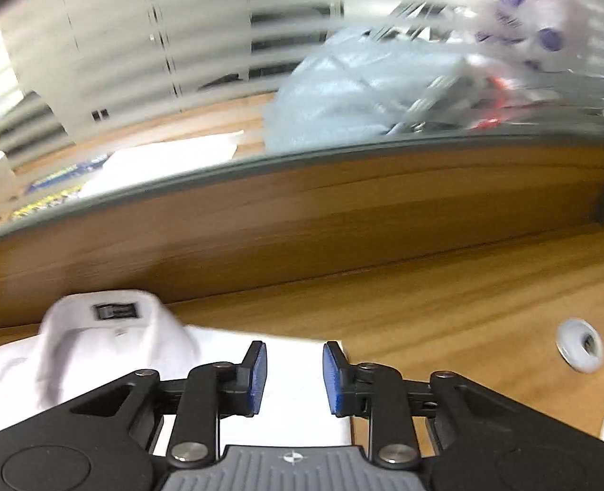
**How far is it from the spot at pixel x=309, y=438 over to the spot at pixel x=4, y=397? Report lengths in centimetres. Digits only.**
39.9

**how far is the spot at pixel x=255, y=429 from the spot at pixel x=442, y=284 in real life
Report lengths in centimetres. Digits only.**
25.5

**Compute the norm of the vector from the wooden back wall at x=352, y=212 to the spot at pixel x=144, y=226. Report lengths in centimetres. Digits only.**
20.9

